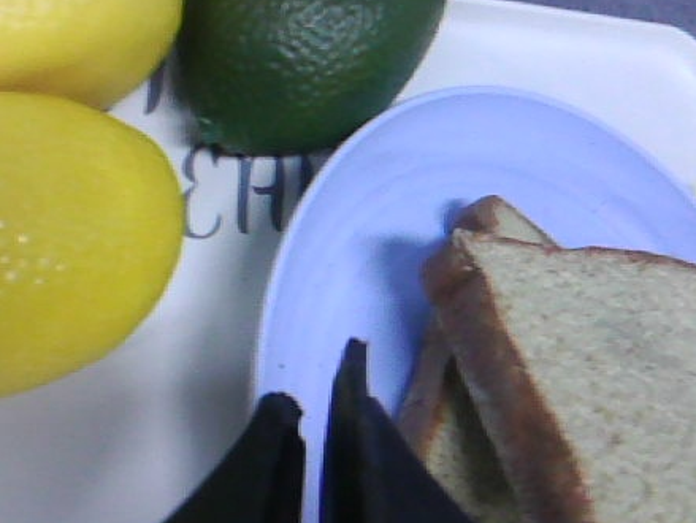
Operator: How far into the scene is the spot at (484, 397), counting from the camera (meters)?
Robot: 0.190 meters
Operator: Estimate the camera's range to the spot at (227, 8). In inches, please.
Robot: 7.6 inches
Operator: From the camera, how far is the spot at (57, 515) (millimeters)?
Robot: 173 millimeters
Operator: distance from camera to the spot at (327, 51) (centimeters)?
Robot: 19.7 centimeters
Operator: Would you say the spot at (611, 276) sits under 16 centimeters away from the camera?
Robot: no
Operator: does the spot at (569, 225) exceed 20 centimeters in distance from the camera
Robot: yes
